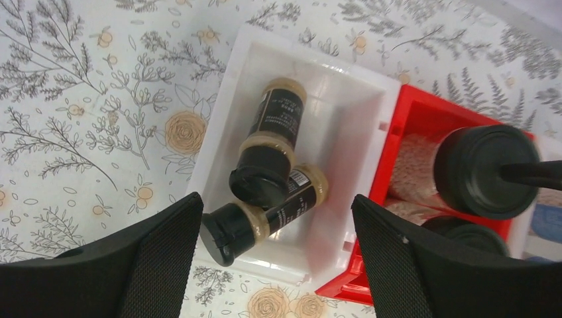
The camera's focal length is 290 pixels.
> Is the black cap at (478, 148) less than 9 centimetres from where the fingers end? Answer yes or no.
no
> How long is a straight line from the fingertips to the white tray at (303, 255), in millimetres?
134 millimetres
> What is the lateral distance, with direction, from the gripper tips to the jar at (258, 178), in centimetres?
1.3 centimetres to the left
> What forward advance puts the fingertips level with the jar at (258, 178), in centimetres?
2.6 centimetres
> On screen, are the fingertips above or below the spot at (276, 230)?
above
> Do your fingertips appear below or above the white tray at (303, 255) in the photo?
above
